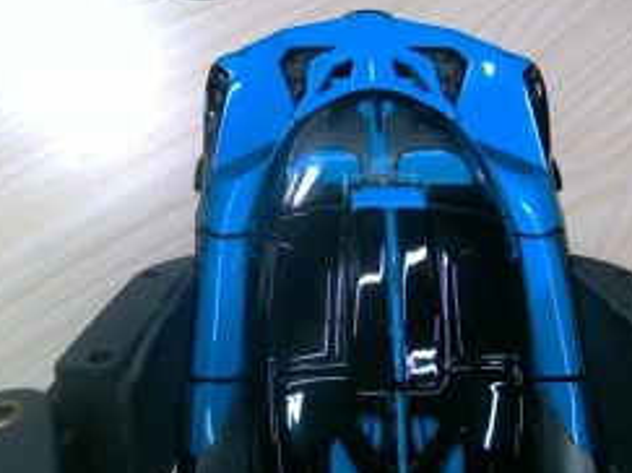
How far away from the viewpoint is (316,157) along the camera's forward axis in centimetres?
9.0

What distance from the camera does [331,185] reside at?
8.7 cm

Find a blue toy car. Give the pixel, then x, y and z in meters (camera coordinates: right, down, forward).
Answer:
(386,268), at (0.010, 0.005, 0.081)

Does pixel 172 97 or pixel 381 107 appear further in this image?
pixel 172 97

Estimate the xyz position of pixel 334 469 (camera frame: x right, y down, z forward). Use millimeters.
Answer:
(2, 30, 72)

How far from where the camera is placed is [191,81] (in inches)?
12.08

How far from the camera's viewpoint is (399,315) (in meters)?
0.078

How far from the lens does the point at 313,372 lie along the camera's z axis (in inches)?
3.02

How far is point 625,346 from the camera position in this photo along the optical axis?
7.3cm

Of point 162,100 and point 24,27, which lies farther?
point 24,27

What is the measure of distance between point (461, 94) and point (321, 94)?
2.4 centimetres

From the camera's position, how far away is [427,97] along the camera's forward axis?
96 mm

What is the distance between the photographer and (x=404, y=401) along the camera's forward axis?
7.5cm

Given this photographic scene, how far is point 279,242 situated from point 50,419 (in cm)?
3.9

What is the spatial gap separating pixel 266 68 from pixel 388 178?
33 mm

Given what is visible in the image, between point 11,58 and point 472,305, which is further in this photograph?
point 11,58

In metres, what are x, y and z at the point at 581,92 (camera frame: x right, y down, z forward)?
(0.153, -0.083, 0.325)
